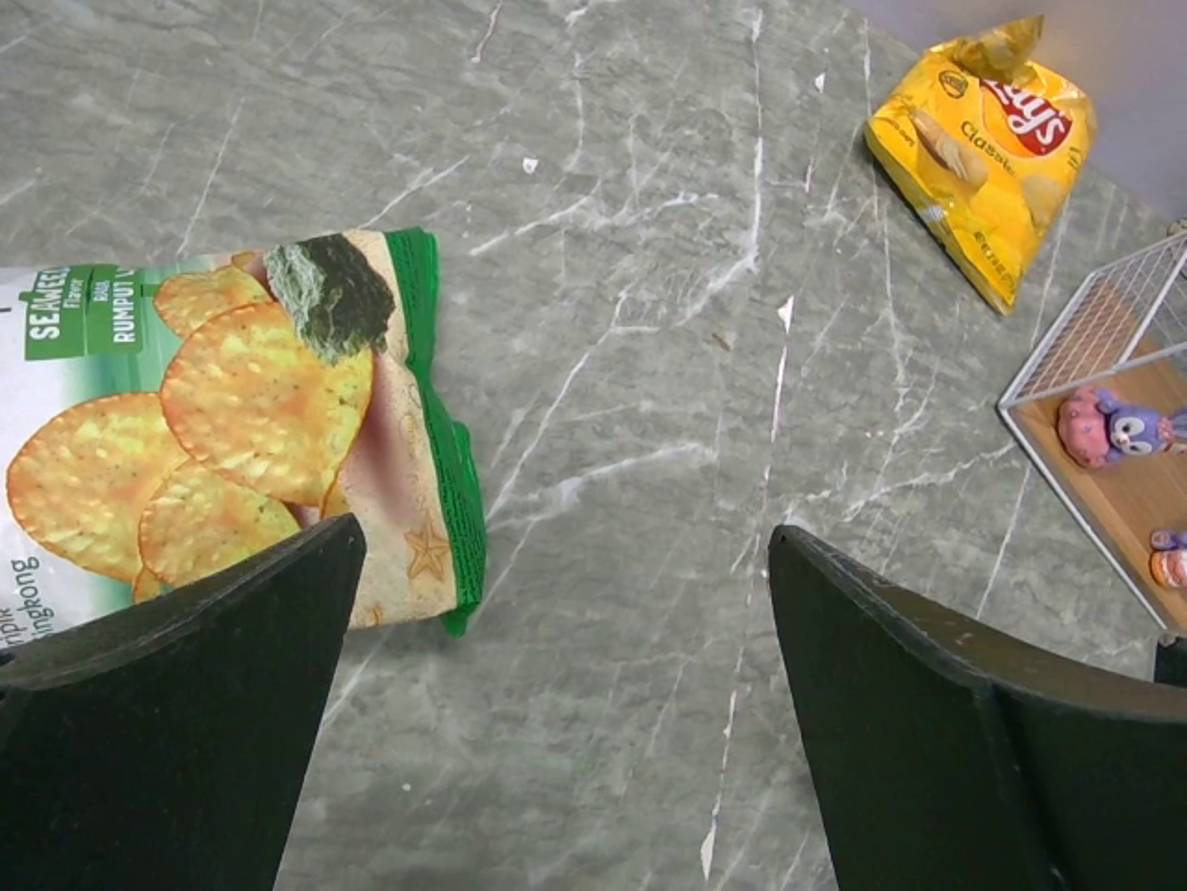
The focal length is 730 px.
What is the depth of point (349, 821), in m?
0.288
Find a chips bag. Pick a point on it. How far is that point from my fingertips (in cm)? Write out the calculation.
Where the fingertips would meet: pixel (562, 536), depth ≈ 14.9 cm
Chips bag: pixel (983, 134), depth ≈ 53.2 cm
Forward = object depth - fingertip depth = 53.2 - 14.9 = 38.3 cm
Right of the fingertips ≈ 29.7 cm
Down from the fingertips ≈ -25.1 cm
Total distance = √(forward² + right² + down²) = √(38.3² + 29.7² + (-25.1)²) = 54.6 cm
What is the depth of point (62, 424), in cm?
20.5
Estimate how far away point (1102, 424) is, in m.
0.476
